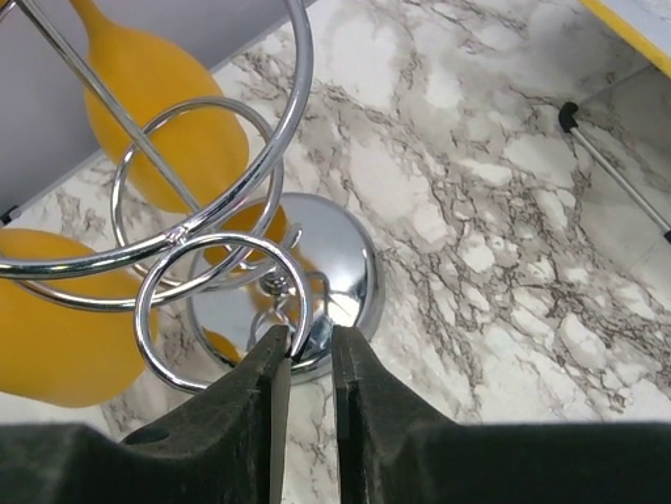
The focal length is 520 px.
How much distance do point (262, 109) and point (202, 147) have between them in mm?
191

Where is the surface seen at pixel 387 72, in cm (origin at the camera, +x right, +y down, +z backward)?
(4.5, -15.6, -45.6)

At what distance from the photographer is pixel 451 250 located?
15.09 inches

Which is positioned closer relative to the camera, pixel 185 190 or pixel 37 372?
pixel 37 372

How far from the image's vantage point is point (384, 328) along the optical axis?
36.7cm

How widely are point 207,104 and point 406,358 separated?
0.209m

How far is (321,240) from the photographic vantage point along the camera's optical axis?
15.25 inches

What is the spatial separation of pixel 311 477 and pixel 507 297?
0.183 meters

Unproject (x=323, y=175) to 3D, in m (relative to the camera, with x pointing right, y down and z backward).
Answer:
(-0.010, -0.062, -0.425)

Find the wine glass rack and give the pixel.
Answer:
[340, 284]

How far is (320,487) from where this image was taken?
1.088 feet

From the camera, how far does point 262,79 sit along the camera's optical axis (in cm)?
47.4

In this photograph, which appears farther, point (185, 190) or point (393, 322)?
point (393, 322)

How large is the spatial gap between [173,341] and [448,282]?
209mm

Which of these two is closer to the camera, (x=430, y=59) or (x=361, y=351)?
(x=361, y=351)

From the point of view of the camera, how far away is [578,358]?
340mm

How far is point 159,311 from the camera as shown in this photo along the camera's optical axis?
1.300 feet

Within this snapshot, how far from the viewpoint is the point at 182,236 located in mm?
163
